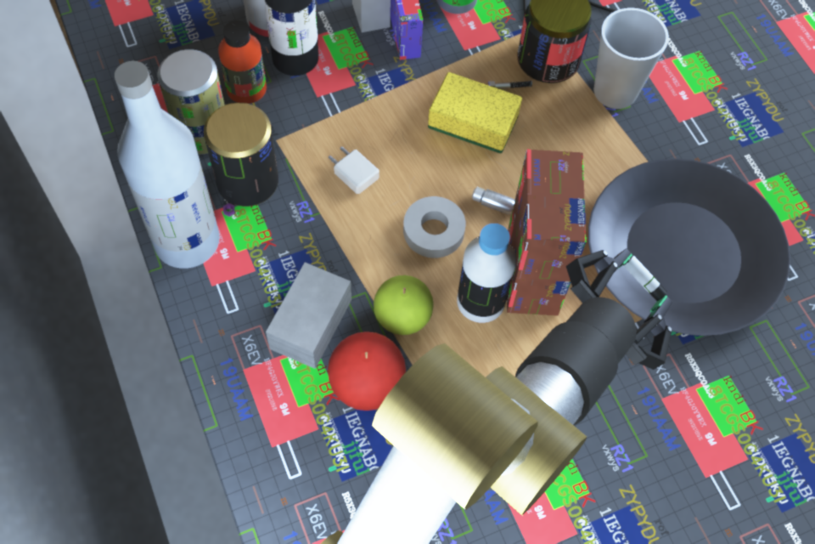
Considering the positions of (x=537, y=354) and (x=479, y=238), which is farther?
(x=479, y=238)

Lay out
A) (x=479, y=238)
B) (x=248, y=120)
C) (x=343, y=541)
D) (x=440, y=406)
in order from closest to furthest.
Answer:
(x=440, y=406)
(x=343, y=541)
(x=479, y=238)
(x=248, y=120)

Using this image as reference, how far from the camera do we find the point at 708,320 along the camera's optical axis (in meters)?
1.129

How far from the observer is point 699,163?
1.214m

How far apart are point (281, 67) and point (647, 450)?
64.3cm

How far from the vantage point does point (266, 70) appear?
1.290 m

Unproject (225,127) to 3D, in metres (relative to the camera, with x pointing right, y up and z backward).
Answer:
(-0.200, 0.159, -1.115)

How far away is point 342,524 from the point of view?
102.7cm

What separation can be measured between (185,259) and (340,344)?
0.217m

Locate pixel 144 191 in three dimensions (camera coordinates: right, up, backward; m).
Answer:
(-0.263, 0.080, -1.014)

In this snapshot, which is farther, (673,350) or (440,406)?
(673,350)

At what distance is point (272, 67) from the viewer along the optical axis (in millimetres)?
1292

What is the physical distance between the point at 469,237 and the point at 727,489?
1.293 feet

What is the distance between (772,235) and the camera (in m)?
1.176

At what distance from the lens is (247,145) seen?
110.4 cm

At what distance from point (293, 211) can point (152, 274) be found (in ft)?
0.584

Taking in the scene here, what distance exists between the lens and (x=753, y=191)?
1.198m
